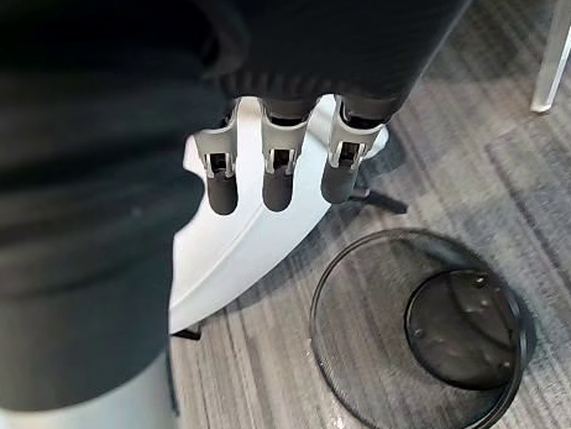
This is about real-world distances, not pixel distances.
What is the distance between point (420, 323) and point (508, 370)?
12.8 cm

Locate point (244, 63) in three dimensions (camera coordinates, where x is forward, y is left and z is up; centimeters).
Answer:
(6.1, 0.7, 2.4)

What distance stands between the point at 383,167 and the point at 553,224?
0.908 feet

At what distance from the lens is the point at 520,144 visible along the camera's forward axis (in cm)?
57.3

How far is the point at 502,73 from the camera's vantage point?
602mm

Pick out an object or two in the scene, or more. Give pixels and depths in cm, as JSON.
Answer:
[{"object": "bin", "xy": [419, 333], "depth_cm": 61.0}]

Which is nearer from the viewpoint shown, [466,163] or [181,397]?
[466,163]

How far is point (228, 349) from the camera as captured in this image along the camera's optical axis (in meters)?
0.928

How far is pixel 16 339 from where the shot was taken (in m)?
0.048

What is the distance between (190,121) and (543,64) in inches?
25.93

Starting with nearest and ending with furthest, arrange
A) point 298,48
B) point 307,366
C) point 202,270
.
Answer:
point 298,48 → point 202,270 → point 307,366

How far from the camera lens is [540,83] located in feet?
1.844

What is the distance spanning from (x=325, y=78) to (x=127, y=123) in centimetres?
3.6

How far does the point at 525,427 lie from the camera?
0.512 metres

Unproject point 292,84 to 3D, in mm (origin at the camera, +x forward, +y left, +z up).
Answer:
(68, -1, 23)

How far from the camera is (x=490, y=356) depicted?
1.779ft

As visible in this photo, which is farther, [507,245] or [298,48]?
[507,245]

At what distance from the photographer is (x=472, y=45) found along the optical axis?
64.0 cm
